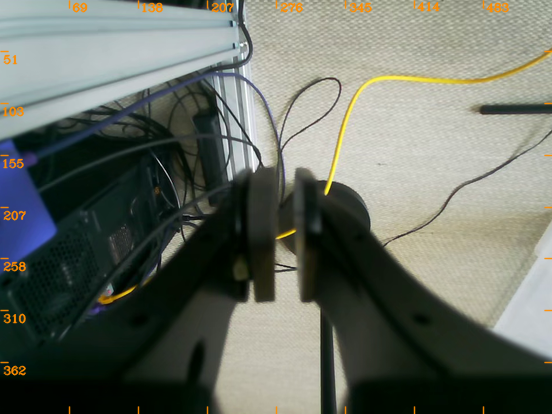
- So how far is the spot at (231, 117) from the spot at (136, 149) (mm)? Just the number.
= 181
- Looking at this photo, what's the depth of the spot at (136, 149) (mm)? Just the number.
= 573
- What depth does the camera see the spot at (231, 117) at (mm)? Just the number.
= 597
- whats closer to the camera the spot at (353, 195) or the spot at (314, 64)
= spot at (314, 64)
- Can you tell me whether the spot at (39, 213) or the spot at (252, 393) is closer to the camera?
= spot at (39, 213)
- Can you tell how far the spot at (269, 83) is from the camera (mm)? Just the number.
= 600
